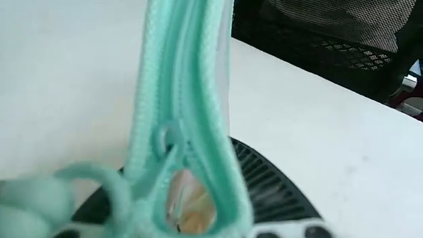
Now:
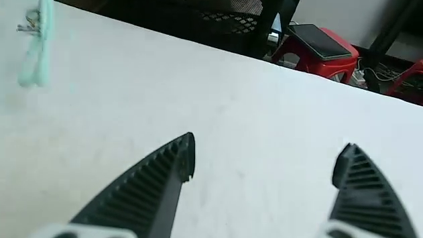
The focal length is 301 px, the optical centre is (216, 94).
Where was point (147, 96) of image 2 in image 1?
[262, 134]
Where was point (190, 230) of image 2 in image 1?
out of view
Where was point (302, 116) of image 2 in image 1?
out of view
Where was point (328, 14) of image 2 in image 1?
out of view
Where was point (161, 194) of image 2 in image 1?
on the gripper
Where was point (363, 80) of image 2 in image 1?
out of view
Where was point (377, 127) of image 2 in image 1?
out of view
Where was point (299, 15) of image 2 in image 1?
out of view
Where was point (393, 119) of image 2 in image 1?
out of view
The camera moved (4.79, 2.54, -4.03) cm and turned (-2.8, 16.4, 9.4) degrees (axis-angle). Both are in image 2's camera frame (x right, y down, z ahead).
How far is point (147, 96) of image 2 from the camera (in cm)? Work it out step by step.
In image 1: (262, 134)
Lens distortion: small
With the camera's turn undone = (262, 134) rotated by (2.8, -16.4, -9.4) degrees = (180, 118)
Parallax in x = 180 - 147 = 33 px
Pixels from centre = 180 - 216 = -36 px
Depth = (focal length × move right - pixels from centre × move ahead) / parallax = (301 × 4.79 - (-36) × (-4.03)) / 33 = (1441.79 - 145.08) / 33 = 1296.71 / 33 = 39.3 cm
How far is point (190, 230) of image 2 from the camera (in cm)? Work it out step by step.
In image 1: out of view, so can't triangulate
Depth by eye ≈ 27.6 cm
